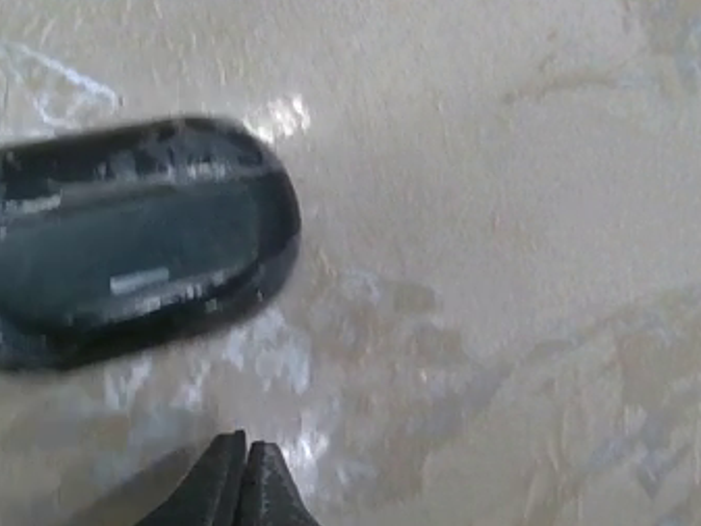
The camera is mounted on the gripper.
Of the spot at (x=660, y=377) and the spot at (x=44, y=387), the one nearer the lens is the spot at (x=44, y=387).
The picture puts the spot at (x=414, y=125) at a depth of 18.3 centimetres.
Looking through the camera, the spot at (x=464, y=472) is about 17.9 centimetres away.
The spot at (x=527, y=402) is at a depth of 18.8 centimetres.
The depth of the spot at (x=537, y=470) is 18.7 centimetres.
